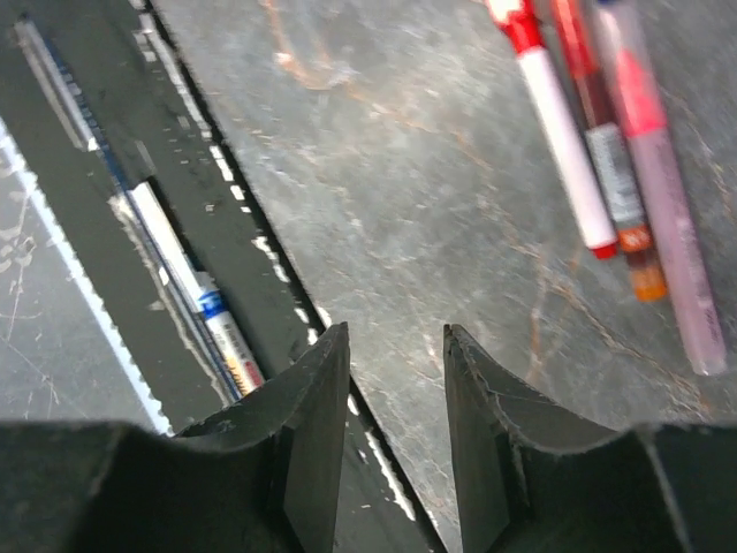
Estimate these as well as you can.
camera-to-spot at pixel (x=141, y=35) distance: 0.232 meters
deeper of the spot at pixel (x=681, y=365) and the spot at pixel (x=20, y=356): the spot at pixel (x=20, y=356)
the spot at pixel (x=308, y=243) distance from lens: 0.218 meters
